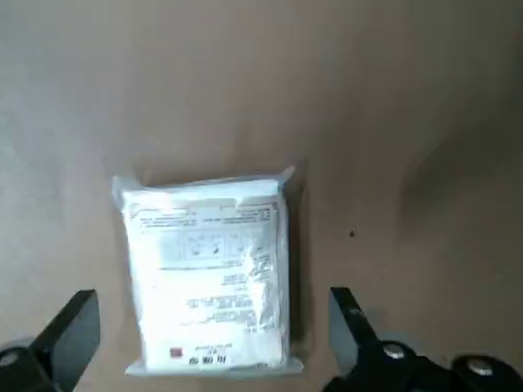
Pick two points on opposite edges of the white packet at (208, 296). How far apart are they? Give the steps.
Physical span ≈ 9.6 cm
Opposite edges: (203, 182), (213, 375)
Apparent span = √((213 - 203)² + (375 - 182)²) = 193 px
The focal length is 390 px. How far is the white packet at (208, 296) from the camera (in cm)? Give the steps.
Depth = focal length × physical span / apparent span = 390 × 9.6 / 193 = 19.4 cm
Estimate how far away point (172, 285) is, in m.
0.182
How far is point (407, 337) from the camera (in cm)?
21.1
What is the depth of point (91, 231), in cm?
20.2
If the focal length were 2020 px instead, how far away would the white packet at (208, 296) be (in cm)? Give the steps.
Depth = focal length × physical span / apparent span = 2020 × 9.6 / 193 = 100.5 cm
